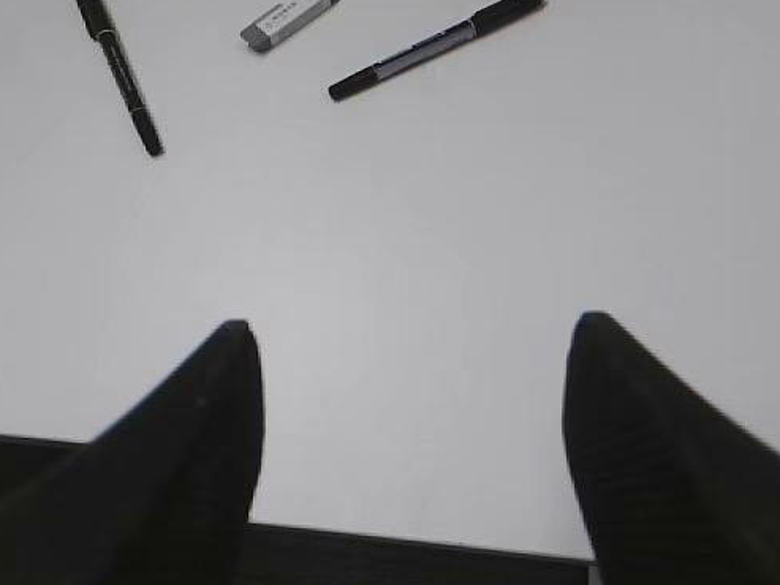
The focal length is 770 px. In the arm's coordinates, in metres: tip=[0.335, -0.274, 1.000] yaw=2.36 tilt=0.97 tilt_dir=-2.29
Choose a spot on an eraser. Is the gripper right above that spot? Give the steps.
Eraser: at (291, 18)
Where the gripper would land: (455, 558)
Error right in the picture ≈ -0.082 m
Error up in the picture ≈ 0.283 m
Picture right, in the arm's axes = (cos(yaw), sin(yaw)) = (cos(2.36), sin(2.36)) = (-0.710, 0.704)
Picture up, in the arm's axes = (-sin(yaw), cos(yaw)) = (-0.704, -0.710)
Move = error right × picture right + error up × picture up = -0.082 × (-0.710, 0.704) + 0.283 × (-0.704, -0.710) = (-0.141, -0.259) m
Target = tip + move = (0.335, -0.274) + (-0.141, -0.259) = (0.194, -0.533) m
Distance to move = √((-0.141)² + (-0.259)²) = 0.295 m
Lined up (within 0.02 m)? 0.295 ≥ 0.02, so no
